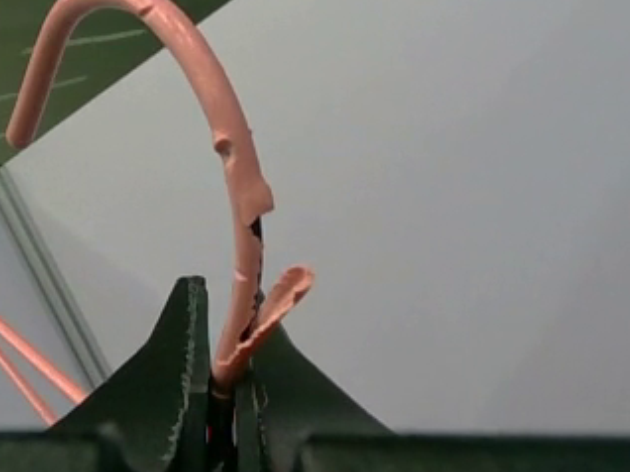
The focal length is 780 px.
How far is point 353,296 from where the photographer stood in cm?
86.5

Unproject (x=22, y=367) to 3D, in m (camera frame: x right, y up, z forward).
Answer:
(-0.378, -0.171, 0.979)

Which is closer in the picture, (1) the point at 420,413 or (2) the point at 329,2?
(2) the point at 329,2

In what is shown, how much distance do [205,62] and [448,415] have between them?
80.0cm

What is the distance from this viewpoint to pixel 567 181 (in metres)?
0.737

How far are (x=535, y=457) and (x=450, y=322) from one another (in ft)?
2.647

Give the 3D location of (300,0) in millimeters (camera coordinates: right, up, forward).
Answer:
(-16, 240, 785)

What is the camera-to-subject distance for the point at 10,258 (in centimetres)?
101.2

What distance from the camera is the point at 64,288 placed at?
1040 mm

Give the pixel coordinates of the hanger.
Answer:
(226,139)

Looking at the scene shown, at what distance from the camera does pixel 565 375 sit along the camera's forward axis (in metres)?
0.798

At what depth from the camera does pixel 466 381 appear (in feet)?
2.765

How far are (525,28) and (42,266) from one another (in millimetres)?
682

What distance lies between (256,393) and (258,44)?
76.3 centimetres

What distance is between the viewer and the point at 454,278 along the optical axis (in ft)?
2.663

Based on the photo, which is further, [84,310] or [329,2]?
[84,310]

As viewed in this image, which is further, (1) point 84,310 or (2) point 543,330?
(1) point 84,310

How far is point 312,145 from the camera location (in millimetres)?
830
